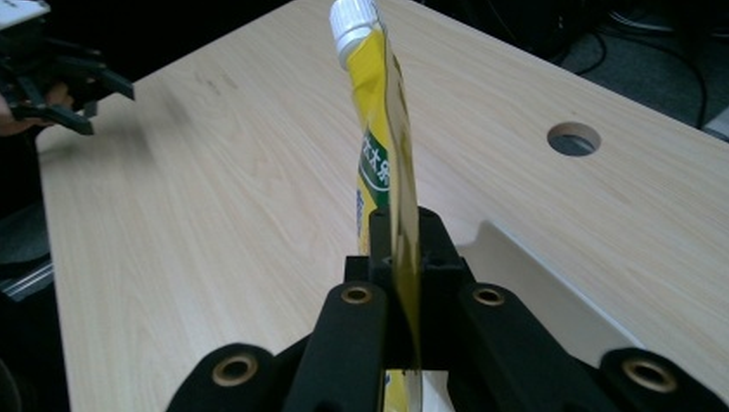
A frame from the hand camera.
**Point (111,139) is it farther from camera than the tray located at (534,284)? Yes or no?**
Yes.

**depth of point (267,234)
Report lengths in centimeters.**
About 38.2cm.

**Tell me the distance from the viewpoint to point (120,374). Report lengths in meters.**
Roughly 0.323m from the viewpoint.

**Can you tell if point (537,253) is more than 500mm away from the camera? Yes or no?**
No.

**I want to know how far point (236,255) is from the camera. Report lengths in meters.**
Point (236,255) sits about 0.374m away.

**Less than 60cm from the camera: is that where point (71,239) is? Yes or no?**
Yes.

